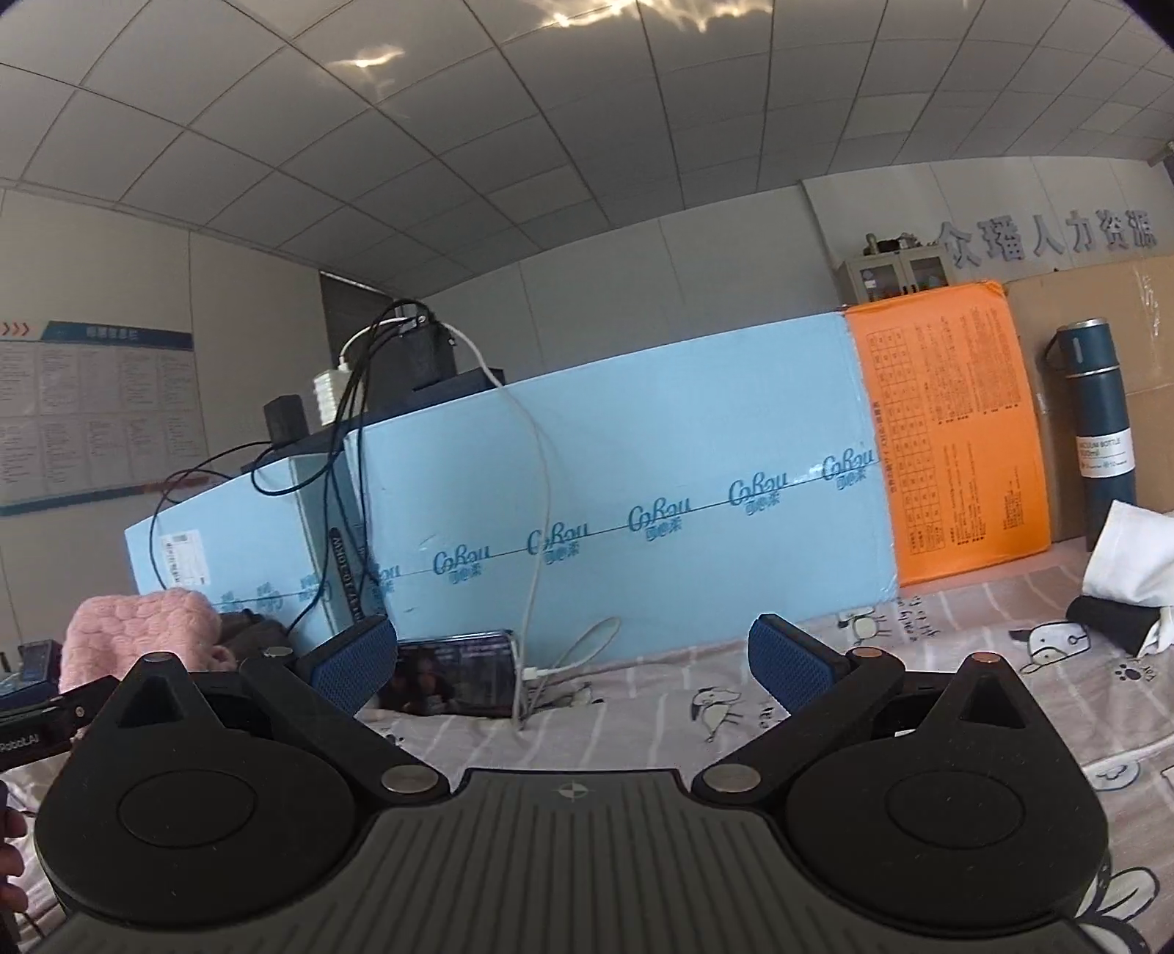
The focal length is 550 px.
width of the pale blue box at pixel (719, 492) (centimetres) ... 25.5
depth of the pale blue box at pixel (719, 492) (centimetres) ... 45.0
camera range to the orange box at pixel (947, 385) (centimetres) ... 44.2
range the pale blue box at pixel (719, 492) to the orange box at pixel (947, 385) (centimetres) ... 27.1
